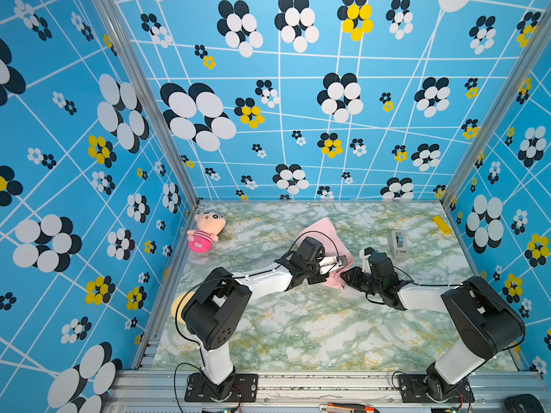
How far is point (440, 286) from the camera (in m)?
0.572
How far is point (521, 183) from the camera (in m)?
0.840
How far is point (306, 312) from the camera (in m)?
0.900
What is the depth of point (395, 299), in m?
0.705
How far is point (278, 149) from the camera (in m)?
1.062
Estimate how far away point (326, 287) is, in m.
0.951
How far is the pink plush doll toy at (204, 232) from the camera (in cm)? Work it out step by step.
Edge pixels: (193, 251), (215, 212)
Actual span ≈ 17.6 cm
Span in pixels = √((215 − 193)² + (251 − 212)²) = 45 px
Focal length ≈ 260 px
Distance from the camera = focal length × actual span / span in pixels = 260 × 17.6 / 45 = 101.7 cm
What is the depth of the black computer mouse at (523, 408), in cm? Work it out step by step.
Edge pixels: (506, 412), (540, 403)
Actual span ≈ 9.6 cm
Span in pixels = √((540 − 506)² + (412 − 403)²) = 35 px
Distance from the camera = focal length × actual span / span in pixels = 260 × 9.6 / 35 = 71.3 cm
